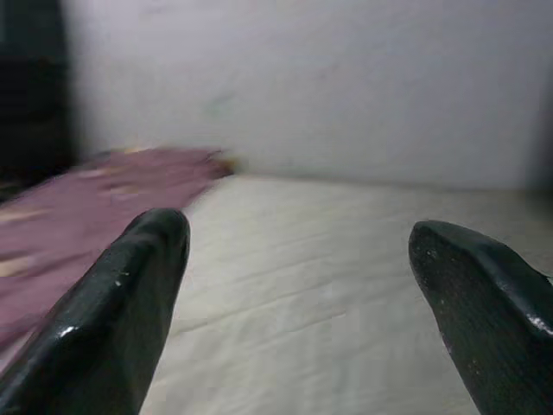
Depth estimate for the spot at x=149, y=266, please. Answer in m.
0.070 m
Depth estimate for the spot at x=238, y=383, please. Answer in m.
0.551 m
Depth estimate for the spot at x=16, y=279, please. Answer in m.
0.786 m
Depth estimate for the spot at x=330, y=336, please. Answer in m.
0.640 m
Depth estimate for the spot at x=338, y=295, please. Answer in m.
0.747 m
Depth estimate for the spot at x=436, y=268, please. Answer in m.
0.088 m
